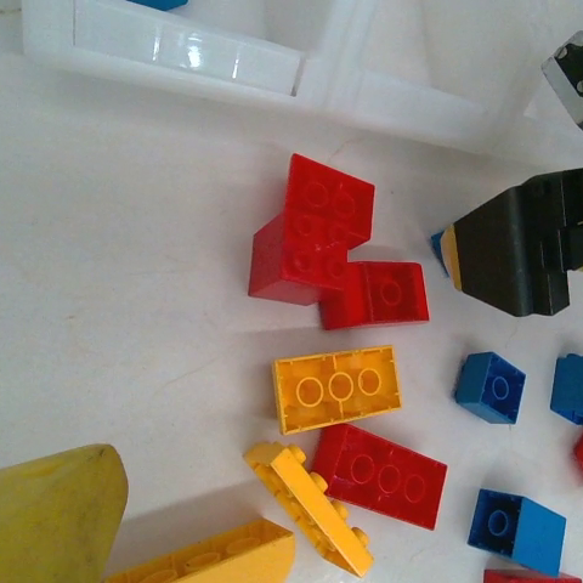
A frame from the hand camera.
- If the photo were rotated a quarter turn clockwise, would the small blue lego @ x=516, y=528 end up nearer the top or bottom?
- bottom
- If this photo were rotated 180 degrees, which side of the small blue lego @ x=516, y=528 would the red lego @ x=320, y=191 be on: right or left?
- right
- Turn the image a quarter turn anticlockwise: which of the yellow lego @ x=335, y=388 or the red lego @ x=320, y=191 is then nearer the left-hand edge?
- the red lego
